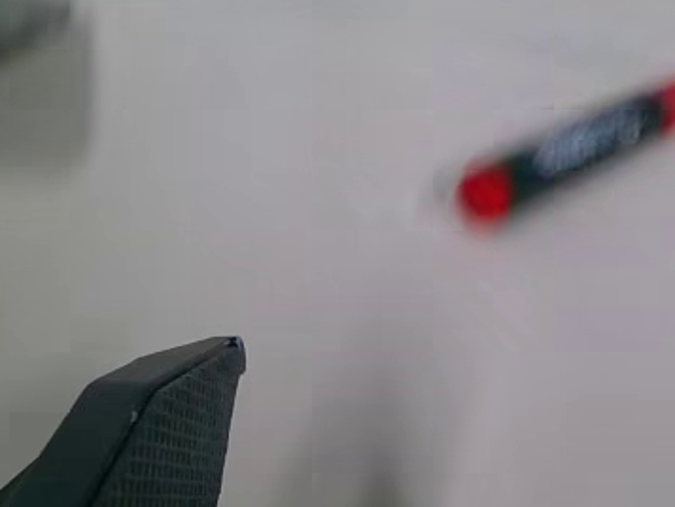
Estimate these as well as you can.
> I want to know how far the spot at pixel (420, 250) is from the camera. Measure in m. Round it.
The distance between the lens and the spot at pixel (420, 250) is 0.18 meters.
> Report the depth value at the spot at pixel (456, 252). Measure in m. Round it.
The spot at pixel (456, 252) appears at a camera distance of 0.18 meters.
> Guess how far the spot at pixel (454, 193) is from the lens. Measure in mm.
The distance from the camera to the spot at pixel (454, 193) is 194 millimeters.
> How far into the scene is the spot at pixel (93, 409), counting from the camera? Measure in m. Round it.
Seen from the camera, the spot at pixel (93, 409) lies at a depth of 0.07 meters.
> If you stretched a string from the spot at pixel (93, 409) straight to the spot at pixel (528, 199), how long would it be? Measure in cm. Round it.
The actual distance between the spot at pixel (93, 409) and the spot at pixel (528, 199) is close to 14 centimeters.
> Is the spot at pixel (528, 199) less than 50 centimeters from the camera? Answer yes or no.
yes
